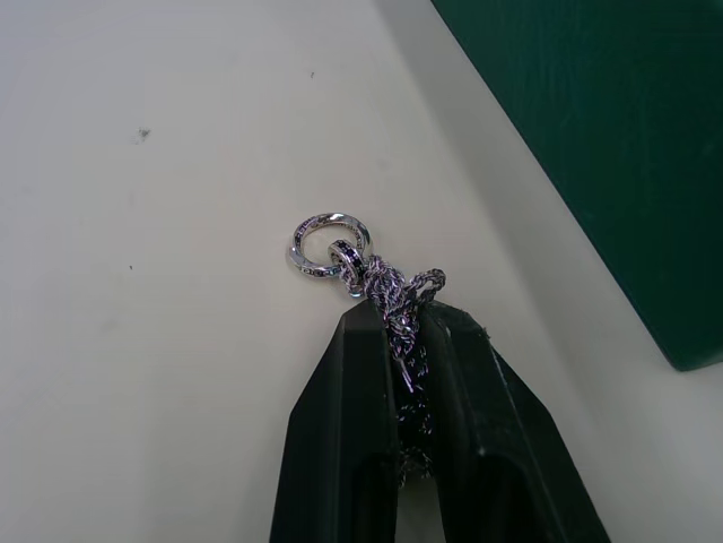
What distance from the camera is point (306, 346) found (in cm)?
10.4

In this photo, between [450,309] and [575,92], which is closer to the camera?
[450,309]

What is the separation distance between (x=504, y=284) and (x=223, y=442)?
2.91 inches

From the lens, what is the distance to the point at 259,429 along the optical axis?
3.75 inches

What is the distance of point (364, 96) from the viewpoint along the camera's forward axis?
14.8 cm

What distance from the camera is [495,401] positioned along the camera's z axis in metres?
0.064

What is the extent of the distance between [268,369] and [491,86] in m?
0.113

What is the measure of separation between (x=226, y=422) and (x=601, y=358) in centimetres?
8.4

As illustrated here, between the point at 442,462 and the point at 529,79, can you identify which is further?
the point at 529,79

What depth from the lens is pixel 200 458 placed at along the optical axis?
93 millimetres

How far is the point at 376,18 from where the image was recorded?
0.172m

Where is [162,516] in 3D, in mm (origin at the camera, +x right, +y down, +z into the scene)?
(-40, 49, 87)

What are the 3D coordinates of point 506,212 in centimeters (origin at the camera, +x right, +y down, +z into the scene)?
(4.0, -1.6, 12.1)

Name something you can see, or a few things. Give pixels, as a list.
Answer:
- silvery chain (384, 295)

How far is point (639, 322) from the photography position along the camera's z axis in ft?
0.334

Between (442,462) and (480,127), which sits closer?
(442,462)

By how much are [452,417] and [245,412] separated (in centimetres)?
5.1

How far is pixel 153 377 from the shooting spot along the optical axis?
0.101 meters
